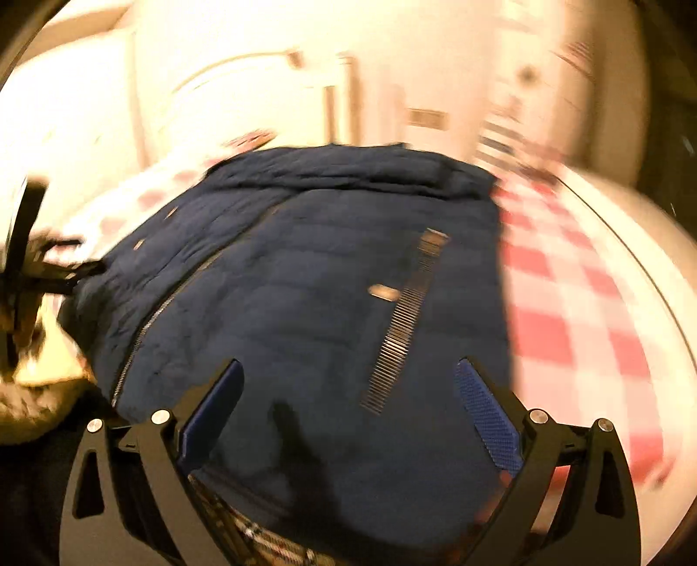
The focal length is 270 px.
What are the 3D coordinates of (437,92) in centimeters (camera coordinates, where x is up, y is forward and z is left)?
(88.0, 93.8, -39.4)

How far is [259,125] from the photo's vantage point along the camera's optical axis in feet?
4.103

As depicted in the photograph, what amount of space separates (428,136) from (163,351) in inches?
51.41

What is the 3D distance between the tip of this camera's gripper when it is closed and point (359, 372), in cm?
2.0

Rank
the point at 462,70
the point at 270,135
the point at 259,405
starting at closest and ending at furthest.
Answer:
the point at 259,405, the point at 462,70, the point at 270,135

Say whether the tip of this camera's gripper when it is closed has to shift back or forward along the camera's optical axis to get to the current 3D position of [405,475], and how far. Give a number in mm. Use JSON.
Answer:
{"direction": "back", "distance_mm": 28}

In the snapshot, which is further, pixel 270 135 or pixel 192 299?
pixel 270 135

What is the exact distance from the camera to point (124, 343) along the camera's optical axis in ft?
0.517

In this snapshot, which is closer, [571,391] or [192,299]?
[571,391]

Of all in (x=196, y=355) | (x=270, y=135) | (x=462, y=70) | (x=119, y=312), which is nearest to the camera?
(x=196, y=355)

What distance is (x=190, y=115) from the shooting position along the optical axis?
4.214 ft

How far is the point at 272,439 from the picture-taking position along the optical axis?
11.7 cm

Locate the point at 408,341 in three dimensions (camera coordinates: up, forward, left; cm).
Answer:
(-3.3, 16.0, -3.6)

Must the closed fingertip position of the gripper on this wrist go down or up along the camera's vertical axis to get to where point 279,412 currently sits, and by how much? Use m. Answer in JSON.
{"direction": "down", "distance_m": 0.029}

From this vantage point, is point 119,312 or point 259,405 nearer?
point 259,405

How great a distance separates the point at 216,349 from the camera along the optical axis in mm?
156

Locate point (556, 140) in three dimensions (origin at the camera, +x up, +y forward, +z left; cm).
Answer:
(32.1, 39.5, -45.2)

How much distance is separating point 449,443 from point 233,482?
110 millimetres

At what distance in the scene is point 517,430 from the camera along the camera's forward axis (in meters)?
0.061

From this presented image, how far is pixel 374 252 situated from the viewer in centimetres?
23.1

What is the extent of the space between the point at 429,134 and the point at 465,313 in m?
1.209

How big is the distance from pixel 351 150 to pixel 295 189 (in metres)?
0.119

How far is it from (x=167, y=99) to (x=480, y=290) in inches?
87.65

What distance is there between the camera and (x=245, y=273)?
8.47 inches

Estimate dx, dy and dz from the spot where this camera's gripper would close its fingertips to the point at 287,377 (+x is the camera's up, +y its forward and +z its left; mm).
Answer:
(-14, 14, 36)

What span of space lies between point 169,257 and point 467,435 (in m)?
0.310

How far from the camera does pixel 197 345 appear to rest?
0.159m
